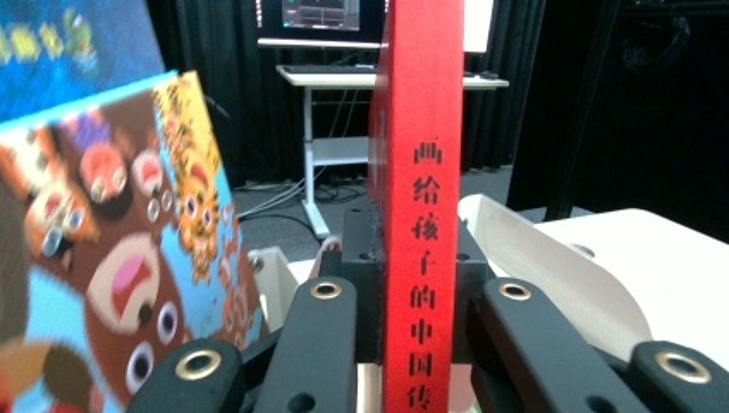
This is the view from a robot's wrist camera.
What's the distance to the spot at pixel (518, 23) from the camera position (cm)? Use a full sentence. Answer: Along the camera's viewing axis, the spot at pixel (518, 23) is 233.8 cm out.
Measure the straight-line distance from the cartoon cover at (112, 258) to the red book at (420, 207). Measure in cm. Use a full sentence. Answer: A straight line from the cartoon cover at (112, 258) to the red book at (420, 207) would be 8.0 cm long.
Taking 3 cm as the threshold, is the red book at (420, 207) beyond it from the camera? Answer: Yes.
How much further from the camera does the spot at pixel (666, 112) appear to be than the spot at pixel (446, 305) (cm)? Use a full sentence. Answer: The extra depth of the spot at pixel (666, 112) over the spot at pixel (446, 305) is 126.8 cm.
